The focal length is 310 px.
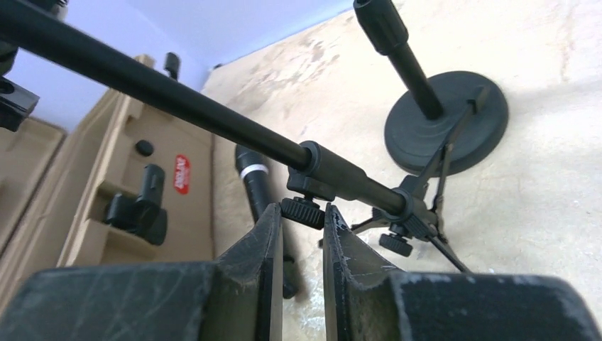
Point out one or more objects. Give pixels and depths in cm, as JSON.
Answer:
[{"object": "small knurled knob", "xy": [304, 212], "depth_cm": 13.7}]

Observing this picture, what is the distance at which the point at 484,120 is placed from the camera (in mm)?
254

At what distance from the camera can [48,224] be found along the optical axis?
18.01 inches

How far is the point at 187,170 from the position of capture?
0.47 m

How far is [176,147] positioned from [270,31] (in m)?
0.34

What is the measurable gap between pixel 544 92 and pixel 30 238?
2.097 ft

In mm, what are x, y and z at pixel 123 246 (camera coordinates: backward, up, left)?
(-298, -70, 179)

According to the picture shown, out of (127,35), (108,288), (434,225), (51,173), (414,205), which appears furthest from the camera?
(127,35)

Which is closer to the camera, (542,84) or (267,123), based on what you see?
(542,84)

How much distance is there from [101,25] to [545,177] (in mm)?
847

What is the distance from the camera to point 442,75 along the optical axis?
0.30 m

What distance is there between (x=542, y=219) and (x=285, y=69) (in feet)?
1.46

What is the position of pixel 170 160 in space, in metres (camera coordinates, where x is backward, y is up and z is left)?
(-0.448, 0.021, 0.199)

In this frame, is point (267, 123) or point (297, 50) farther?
point (297, 50)

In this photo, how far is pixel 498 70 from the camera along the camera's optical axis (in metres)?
0.28

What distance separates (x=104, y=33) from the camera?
0.68m

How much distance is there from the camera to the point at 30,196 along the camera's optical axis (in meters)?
0.50

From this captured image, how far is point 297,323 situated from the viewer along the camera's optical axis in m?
0.29
